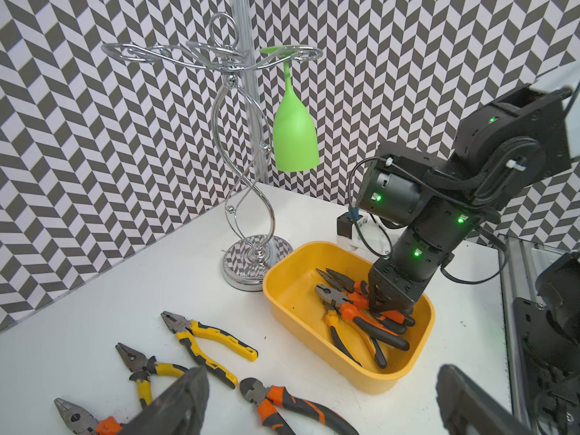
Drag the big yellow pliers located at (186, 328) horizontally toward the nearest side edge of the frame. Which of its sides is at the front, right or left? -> left
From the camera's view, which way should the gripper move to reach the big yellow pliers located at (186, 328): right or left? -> left
